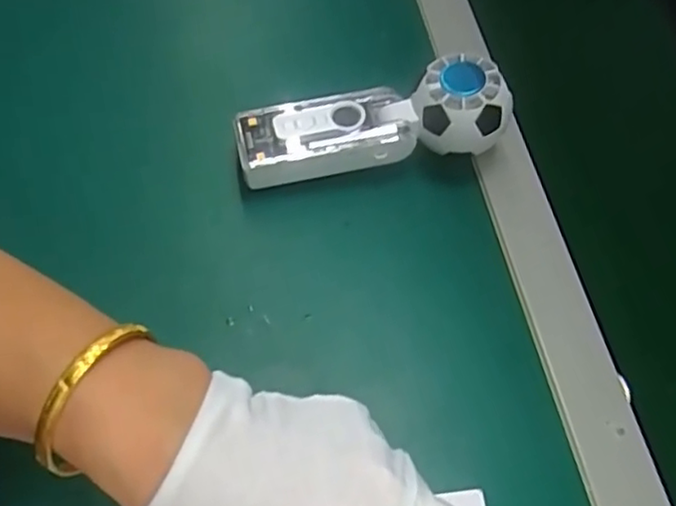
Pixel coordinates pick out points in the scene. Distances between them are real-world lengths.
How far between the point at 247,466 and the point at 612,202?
1.363 feet

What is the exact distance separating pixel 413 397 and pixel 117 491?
397 mm

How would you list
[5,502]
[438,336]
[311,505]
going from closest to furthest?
[311,505], [5,502], [438,336]

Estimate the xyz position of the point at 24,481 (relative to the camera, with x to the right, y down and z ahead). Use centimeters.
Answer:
(-14.7, 10.7, 30.4)

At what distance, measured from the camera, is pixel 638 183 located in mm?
526

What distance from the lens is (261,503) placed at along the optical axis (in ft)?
0.697

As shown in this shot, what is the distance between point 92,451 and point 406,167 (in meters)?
0.273

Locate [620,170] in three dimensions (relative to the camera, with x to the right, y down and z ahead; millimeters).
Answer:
(227, -66, 523)

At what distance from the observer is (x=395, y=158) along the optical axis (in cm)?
41.4

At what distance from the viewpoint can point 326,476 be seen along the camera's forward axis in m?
0.224

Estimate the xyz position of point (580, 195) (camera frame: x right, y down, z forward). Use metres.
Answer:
(0.197, -0.047, 0.528)

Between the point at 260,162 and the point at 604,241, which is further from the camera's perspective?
the point at 604,241

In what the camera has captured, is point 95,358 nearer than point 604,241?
Yes

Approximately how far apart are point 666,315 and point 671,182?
11.8 cm

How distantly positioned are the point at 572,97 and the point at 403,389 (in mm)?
288

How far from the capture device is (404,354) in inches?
22.54

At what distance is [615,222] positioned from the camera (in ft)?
1.760

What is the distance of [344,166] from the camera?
402mm

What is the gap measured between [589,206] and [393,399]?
238 millimetres

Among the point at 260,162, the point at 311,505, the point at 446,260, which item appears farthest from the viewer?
the point at 446,260

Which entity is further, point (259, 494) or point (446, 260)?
point (446, 260)

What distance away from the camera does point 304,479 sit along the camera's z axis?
0.728 feet

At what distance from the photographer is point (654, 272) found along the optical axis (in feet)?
1.815
